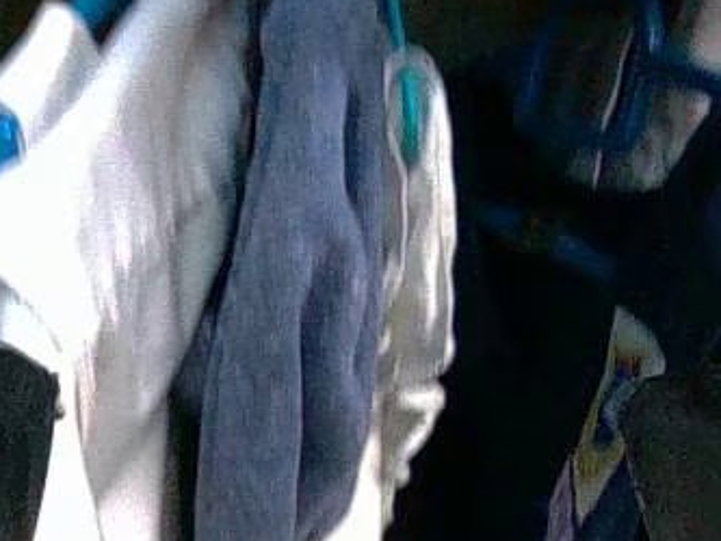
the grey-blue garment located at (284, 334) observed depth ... 19 cm
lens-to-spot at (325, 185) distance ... 19 cm
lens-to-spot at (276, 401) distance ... 20 cm
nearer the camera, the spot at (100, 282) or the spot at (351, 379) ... the spot at (100, 282)
